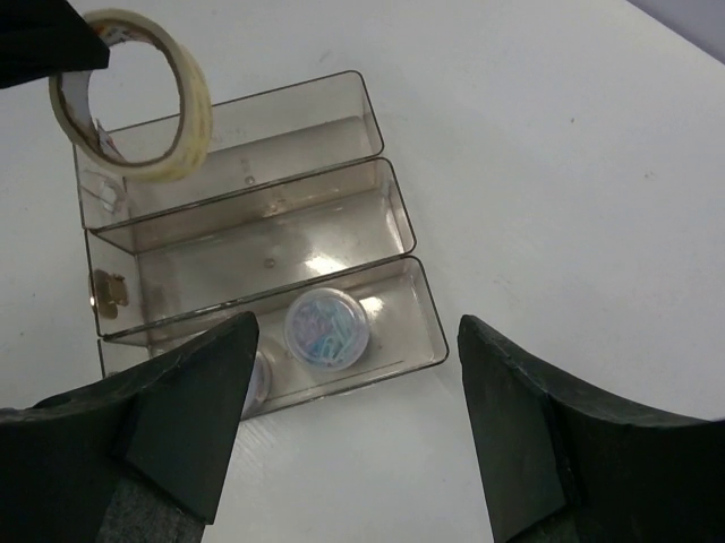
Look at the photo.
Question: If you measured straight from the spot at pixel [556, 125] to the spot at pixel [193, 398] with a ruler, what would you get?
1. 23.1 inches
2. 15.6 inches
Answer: 2

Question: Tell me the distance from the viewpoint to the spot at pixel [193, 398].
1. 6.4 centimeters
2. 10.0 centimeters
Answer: 2

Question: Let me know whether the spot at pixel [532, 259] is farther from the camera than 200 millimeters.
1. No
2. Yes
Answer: 2

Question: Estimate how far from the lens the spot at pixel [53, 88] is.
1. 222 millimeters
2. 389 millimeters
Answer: 1

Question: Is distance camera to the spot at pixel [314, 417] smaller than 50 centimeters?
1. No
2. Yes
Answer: 2

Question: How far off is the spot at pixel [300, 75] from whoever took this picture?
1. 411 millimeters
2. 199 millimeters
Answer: 1

